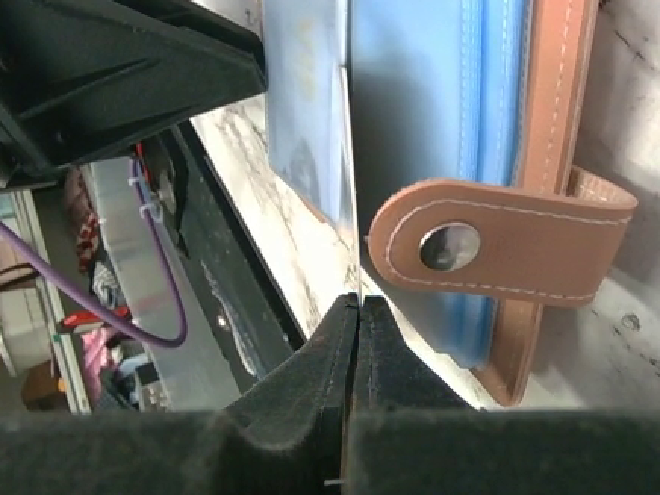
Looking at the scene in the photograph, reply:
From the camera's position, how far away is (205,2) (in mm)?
284

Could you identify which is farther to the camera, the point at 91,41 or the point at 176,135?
the point at 176,135

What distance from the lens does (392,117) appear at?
144mm

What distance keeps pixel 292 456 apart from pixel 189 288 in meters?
0.463

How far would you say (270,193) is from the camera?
277 millimetres

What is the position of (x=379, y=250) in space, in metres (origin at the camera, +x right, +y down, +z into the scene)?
(0.008, 0.000, 0.098)

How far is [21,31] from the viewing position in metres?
0.194

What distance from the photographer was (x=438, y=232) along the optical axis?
0.316 feet

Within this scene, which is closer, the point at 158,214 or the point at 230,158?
the point at 230,158

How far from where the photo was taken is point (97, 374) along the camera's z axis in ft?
7.087

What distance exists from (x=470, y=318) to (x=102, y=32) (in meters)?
0.149

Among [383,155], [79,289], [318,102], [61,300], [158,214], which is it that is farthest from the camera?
[61,300]

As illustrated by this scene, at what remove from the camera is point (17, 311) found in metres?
2.251

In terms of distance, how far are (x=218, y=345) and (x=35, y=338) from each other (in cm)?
205.6

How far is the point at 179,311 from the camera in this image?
0.506 m

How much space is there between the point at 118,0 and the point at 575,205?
0.590 feet

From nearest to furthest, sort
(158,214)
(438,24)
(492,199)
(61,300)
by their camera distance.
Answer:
(492,199)
(438,24)
(158,214)
(61,300)

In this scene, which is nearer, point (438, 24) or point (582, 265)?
point (582, 265)

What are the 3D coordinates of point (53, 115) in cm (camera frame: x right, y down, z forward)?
(-9.6, -4.6, 21.6)

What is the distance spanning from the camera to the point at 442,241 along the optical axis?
9.8 cm

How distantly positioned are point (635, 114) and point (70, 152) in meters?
0.192

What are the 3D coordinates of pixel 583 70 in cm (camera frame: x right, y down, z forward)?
(4.2, -3.0, 9.5)
